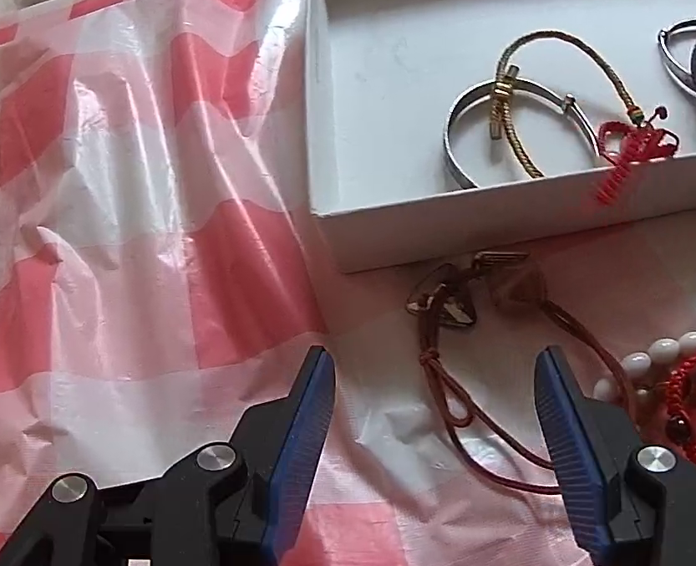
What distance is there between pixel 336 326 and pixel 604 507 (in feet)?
0.342

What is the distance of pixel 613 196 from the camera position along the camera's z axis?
0.136m

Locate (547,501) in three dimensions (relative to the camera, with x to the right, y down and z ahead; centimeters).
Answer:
(5.0, 5.9, 12.0)

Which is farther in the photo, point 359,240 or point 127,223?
point 127,223

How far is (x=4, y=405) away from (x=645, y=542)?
19.0 cm

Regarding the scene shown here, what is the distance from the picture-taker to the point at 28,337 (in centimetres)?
16.4

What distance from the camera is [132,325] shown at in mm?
174

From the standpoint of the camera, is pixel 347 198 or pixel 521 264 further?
pixel 347 198

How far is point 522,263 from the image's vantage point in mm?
153

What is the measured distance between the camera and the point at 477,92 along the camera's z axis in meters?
0.185

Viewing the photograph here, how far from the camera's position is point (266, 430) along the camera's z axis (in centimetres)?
9.3

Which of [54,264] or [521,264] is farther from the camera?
[54,264]

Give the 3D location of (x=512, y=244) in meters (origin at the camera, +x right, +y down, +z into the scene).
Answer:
(0.052, -0.012, 0.158)

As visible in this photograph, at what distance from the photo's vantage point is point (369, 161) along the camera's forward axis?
0.623ft

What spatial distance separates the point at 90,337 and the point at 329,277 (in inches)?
3.50

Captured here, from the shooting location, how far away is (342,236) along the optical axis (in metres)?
0.148

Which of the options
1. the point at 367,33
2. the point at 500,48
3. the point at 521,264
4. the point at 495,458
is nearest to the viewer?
the point at 495,458

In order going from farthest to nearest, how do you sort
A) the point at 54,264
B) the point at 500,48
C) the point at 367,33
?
the point at 367,33
the point at 500,48
the point at 54,264

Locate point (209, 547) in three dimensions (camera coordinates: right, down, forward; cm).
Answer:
(-2.1, 3.7, 6.4)

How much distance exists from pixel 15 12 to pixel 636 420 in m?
0.551

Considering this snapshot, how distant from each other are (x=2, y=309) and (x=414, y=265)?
0.558 ft

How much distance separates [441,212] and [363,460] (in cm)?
7.3

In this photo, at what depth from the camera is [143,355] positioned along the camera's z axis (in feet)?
0.556
